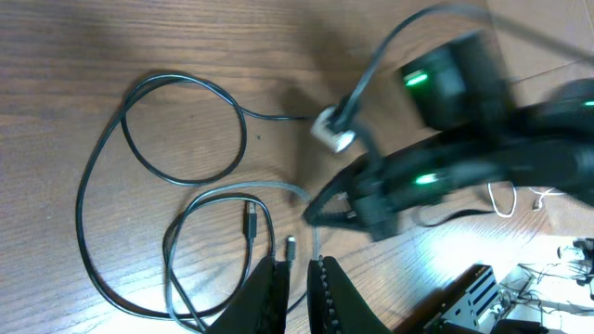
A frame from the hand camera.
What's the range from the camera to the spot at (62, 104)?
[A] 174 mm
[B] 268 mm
B
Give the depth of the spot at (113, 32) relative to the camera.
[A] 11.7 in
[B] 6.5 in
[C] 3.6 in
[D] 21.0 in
A
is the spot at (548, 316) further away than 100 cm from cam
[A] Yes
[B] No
A
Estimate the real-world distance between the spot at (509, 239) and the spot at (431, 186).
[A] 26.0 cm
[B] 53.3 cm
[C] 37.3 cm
B
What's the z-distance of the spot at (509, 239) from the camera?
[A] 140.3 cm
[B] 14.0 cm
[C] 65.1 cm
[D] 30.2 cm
C
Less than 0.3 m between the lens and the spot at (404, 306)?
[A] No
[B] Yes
A
